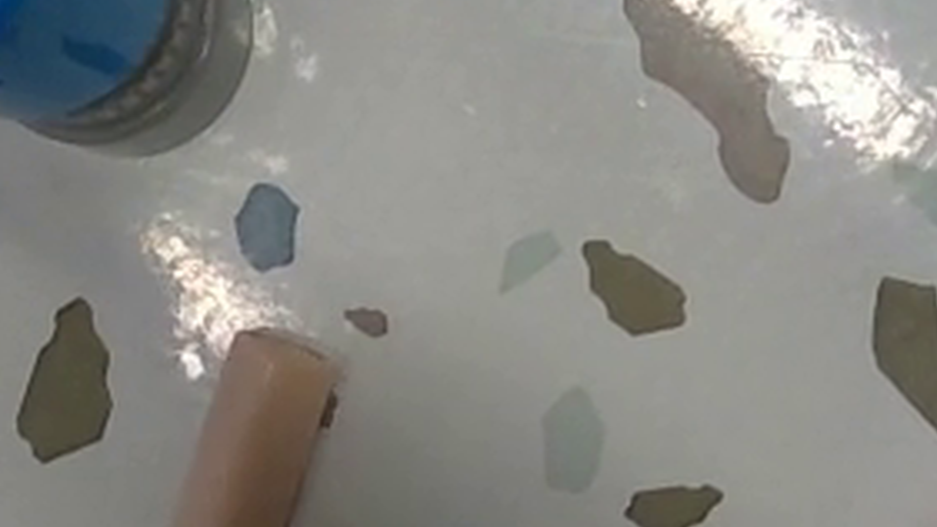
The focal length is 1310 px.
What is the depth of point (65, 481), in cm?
15.8
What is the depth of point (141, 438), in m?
0.156
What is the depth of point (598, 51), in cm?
14.3
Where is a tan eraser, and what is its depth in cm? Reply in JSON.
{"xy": [251, 448], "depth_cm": 14.8}
